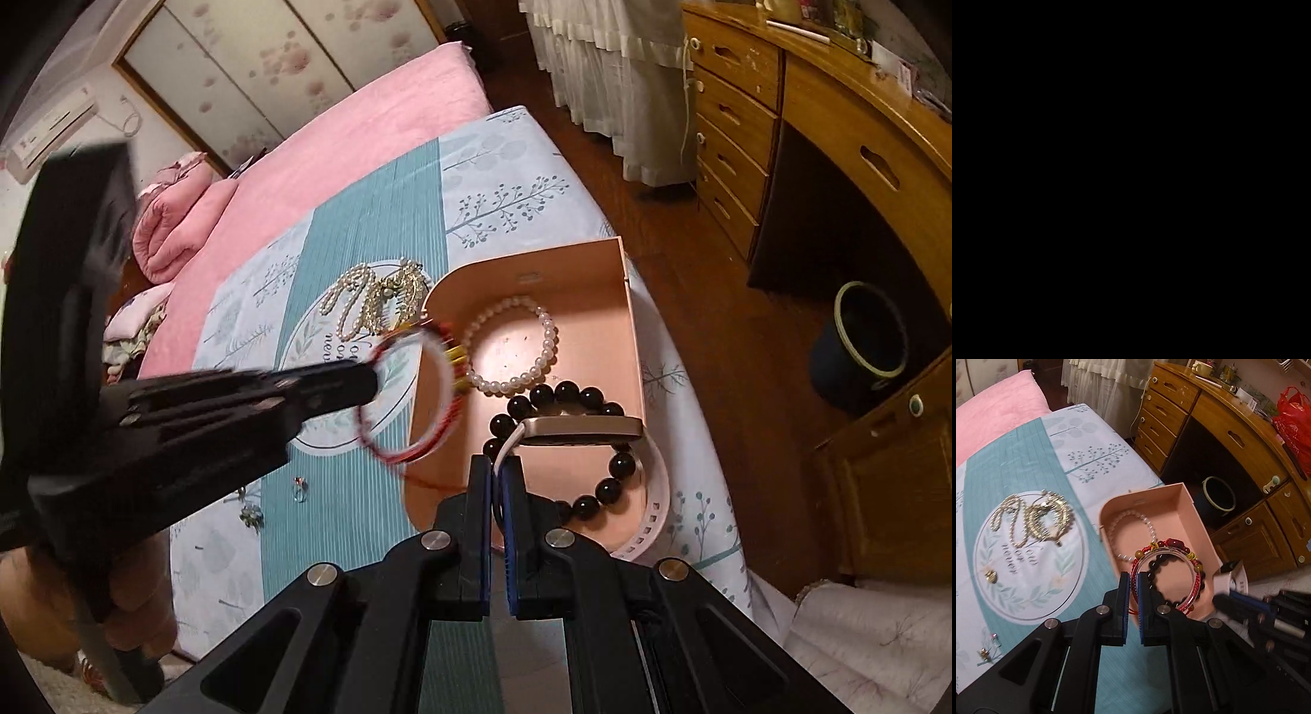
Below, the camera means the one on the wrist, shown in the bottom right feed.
farthest of the pink tray seen at (x=1189, y=511) and the wooden desk seen at (x=1233, y=427): the wooden desk
estimated 3D distance, the point at (x=1088, y=445) to the pink tray seen at (x=1189, y=511): 22.7cm
real distance the dark bin seen at (x=1217, y=495) to the point at (x=1077, y=566): 98.2cm
closer to camera (the point at (x=1088, y=445) vs the point at (x=1175, y=489)): the point at (x=1175, y=489)
dist the wooden desk seen at (x=1233, y=427) to the point at (x=1139, y=483): 53.1cm
d_depth(the dark bin seen at (x=1217, y=495), the point at (x=1139, y=483)): 66.0cm
the point at (x=1077, y=566) or the point at (x=1024, y=447) farther away: the point at (x=1024, y=447)
